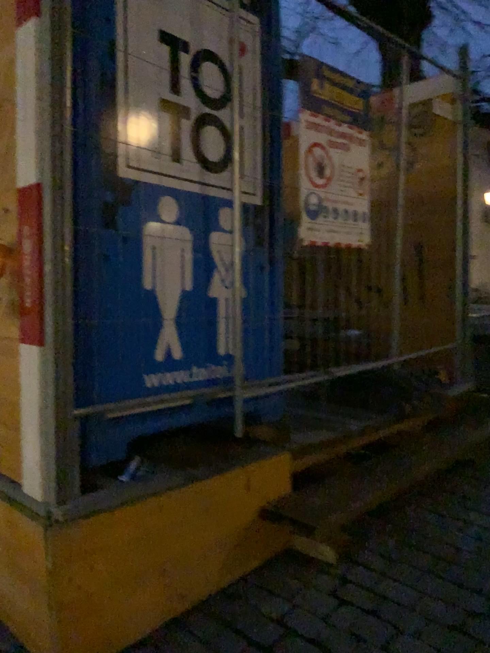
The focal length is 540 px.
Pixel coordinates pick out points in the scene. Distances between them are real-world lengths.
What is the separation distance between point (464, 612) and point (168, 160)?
1990 millimetres

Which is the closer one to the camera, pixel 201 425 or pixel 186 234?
pixel 186 234

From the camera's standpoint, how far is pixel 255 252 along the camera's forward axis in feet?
7.98

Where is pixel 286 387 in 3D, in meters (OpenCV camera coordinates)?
(0.20, 0.32, 2.54)

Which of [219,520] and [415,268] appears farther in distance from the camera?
[415,268]

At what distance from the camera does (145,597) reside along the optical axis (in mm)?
1874

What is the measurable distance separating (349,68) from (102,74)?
58.0 inches

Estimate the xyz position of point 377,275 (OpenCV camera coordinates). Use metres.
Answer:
(1.04, -0.34, 4.24)

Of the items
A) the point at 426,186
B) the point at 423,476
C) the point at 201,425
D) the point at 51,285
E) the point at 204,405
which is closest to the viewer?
the point at 51,285

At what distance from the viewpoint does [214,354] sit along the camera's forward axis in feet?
7.59

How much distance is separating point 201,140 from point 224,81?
1.02 ft

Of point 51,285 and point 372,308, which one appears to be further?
point 372,308

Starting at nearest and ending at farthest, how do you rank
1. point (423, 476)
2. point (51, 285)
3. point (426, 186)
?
point (51, 285) < point (423, 476) < point (426, 186)

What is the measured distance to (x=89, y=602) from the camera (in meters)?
1.72

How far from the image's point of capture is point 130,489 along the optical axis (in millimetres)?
1848

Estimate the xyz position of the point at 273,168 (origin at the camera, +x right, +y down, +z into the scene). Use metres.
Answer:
(0.13, -0.69, 2.50)

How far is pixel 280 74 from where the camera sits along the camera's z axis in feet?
8.22

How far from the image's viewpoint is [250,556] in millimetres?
2242

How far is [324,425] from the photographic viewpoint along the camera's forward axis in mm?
2916

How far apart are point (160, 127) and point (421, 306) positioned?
99.4 inches

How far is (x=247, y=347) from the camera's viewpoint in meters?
2.45

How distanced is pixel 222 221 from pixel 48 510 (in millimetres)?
1291

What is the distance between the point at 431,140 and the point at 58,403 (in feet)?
10.5
